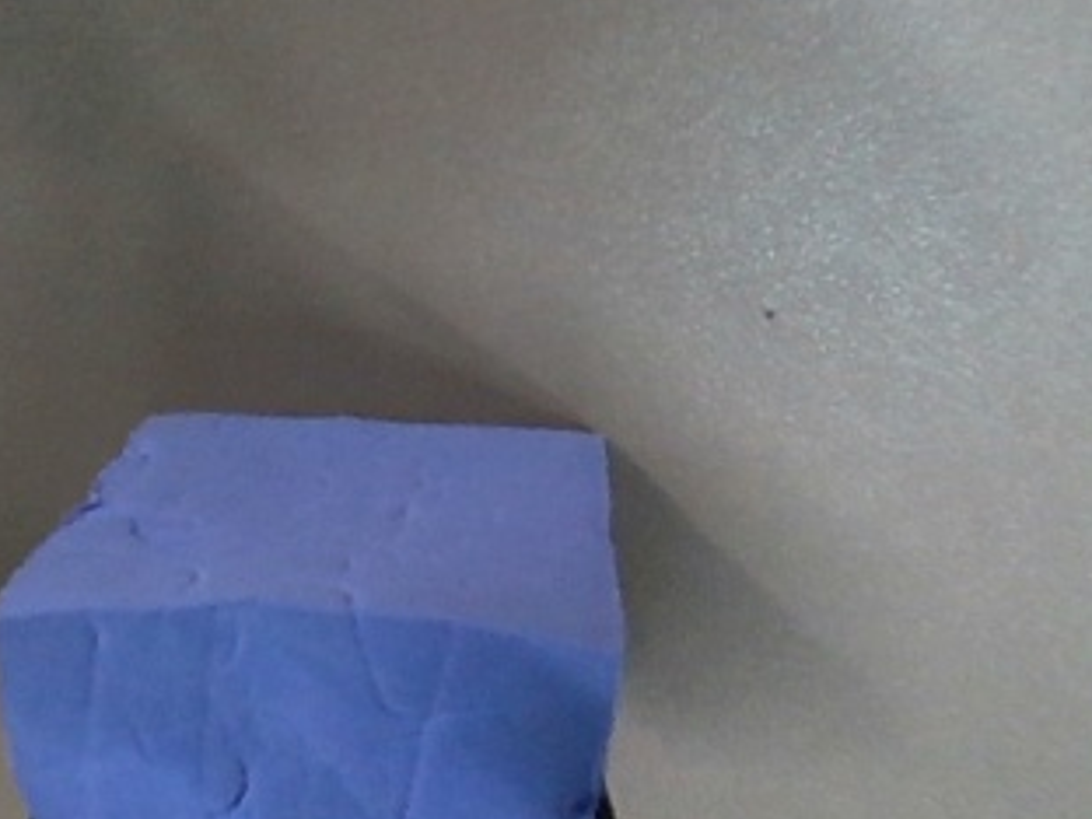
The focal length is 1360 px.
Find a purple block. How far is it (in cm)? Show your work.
Position in the image: (313, 649)
Edges: (14, 766), (595, 796)
Span in the image = √((595 − 14)² + (796 − 766)²) = 582 px
Actual span ≈ 5.4 cm
Depth = focal length × actual span ÷ span in the image = 1360 × 5.4 ÷ 582 = 12.6 cm
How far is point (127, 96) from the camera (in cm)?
16.7
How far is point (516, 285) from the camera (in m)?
0.170
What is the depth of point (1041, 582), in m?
0.175
